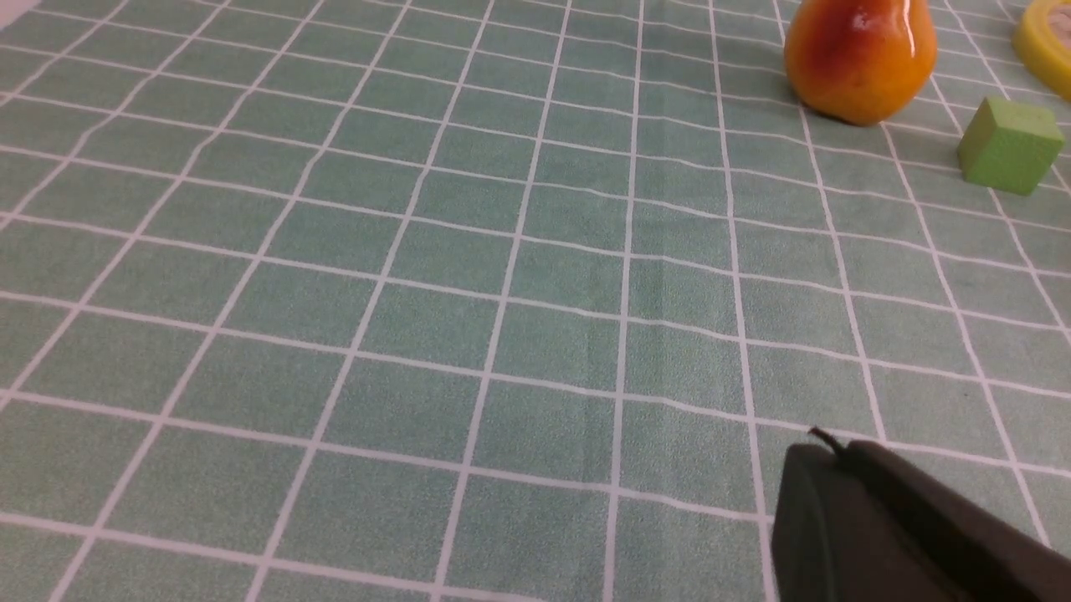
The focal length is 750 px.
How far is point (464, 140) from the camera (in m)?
0.383
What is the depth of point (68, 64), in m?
0.381
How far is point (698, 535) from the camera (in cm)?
24.2
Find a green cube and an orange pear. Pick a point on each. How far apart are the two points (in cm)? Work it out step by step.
Green cube: at (1011, 145), depth ≈ 40.2 cm
Orange pear: at (862, 58), depth ≈ 40.2 cm
Gap in the image plane ≈ 9.2 cm
Depth gap = 40.2 - 40.2 = 0.0 cm
Distance = √(gap in the image plane² + depth gap²) = √(9.2² + 0.0²) = 9.2 cm
